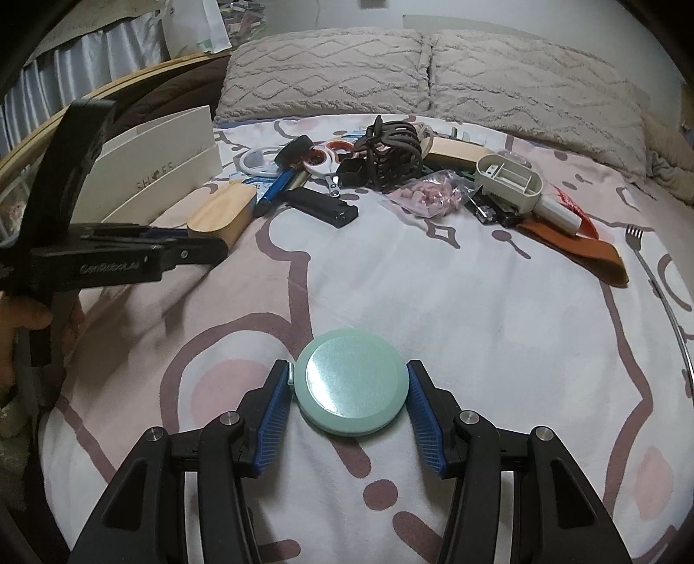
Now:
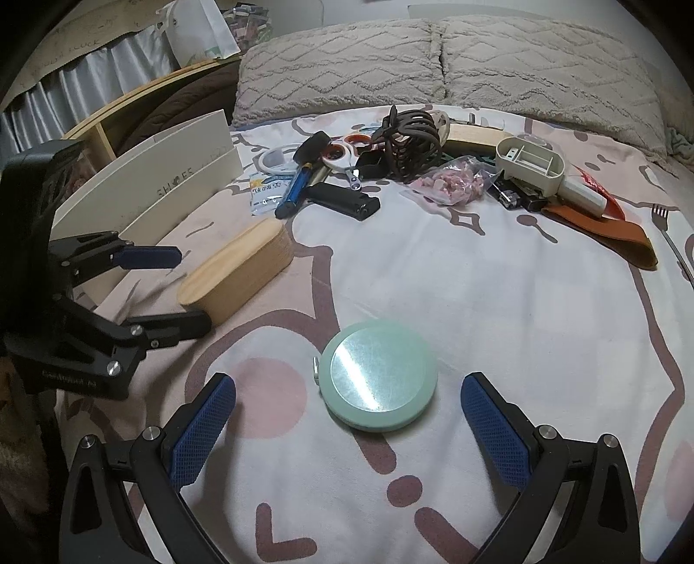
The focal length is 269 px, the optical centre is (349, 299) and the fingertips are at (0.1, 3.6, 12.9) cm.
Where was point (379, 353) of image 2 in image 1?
[353, 361]
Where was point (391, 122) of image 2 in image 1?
[375, 132]
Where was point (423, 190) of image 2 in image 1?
[402, 201]
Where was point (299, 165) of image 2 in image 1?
[279, 168]
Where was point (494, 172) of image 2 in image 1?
[472, 187]
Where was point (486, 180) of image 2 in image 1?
[464, 195]
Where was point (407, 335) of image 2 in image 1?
[381, 344]
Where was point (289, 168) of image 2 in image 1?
[269, 170]
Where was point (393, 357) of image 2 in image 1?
[367, 366]
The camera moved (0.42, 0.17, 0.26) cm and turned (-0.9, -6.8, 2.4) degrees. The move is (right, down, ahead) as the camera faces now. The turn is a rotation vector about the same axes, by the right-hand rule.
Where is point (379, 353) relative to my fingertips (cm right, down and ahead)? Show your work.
Match in image 1: (353, 361)
Lens distortion: small
With the camera's turn undone = (353, 361) rotated by (0.9, 6.8, -2.4) degrees = (388, 356)
Parallax in x = 388 - 379 = 9 px, too small to triangulate
Depth ≈ 10.9 cm
Right of the camera = (x - centre x) * depth / focal length = (379 - 349) * 10.9 / 269 = 1.2 cm
Down from the camera = (y - centre y) * depth / focal length = (353 - 299) * 10.9 / 269 = 2.2 cm
From the fingertips = (right, down, depth) - fingertips = (1.2, 2.2, 10.9) - (0.1, 3.6, 12.9) = (1.1, -1.4, -2.0) cm
Between the fingers? no
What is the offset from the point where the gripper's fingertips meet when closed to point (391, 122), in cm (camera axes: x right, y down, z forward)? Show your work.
Match in image 1: (375, 132)
Lens distortion: too large to triangulate
Depth ≈ 20.4 cm
Right of the camera ≈ 3.8 cm
Down from the camera ≈ -16.0 cm
From the fingertips = (right, down, depth) - fingertips = (3.8, -16.0, 20.4) - (0.1, 3.6, 12.9) = (3.7, -19.6, 7.5) cm
Between the fingers? no
